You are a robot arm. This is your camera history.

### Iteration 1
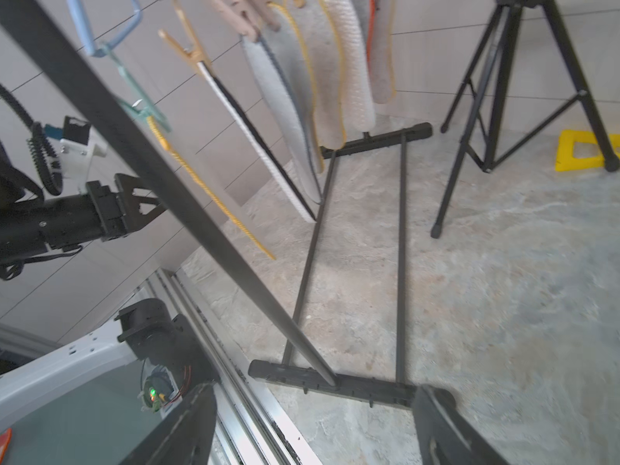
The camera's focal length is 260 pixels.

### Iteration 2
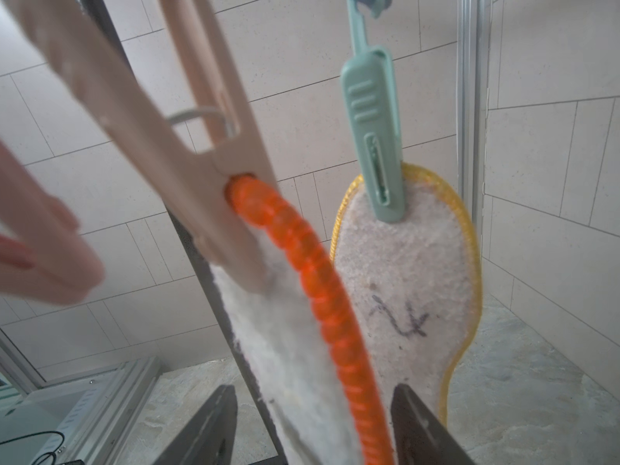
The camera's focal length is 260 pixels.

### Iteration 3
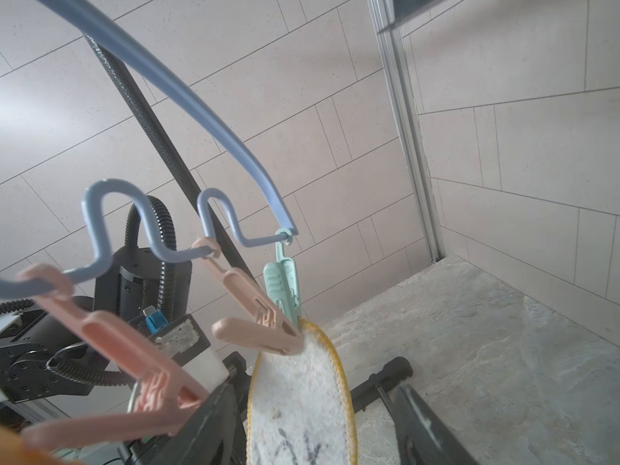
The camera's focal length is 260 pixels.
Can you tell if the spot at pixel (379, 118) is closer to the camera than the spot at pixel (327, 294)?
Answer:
yes
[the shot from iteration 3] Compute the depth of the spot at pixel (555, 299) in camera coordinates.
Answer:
423 mm
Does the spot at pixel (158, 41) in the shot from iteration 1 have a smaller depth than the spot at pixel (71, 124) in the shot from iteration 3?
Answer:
no
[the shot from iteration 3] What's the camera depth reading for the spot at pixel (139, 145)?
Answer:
519 mm
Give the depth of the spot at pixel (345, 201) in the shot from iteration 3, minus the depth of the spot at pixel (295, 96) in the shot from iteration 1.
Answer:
277 mm
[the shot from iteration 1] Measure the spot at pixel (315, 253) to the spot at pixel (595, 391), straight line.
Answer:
444 mm
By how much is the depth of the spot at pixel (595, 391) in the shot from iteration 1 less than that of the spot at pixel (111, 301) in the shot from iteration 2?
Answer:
284 mm
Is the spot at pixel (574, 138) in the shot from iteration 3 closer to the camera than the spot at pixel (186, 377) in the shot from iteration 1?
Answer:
yes
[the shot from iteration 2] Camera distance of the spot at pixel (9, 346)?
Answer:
598 mm
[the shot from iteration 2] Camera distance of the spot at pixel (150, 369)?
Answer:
588 mm
